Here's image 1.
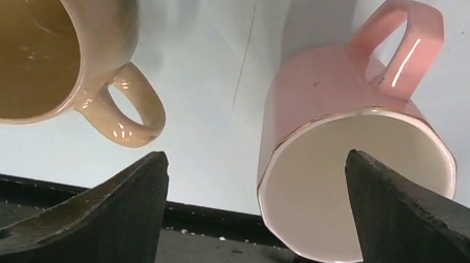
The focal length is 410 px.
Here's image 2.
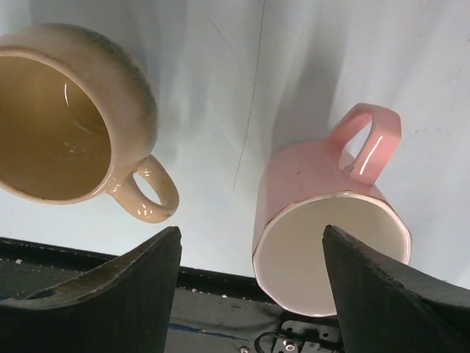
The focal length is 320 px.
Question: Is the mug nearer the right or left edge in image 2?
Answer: left

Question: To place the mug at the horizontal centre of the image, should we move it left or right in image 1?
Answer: right

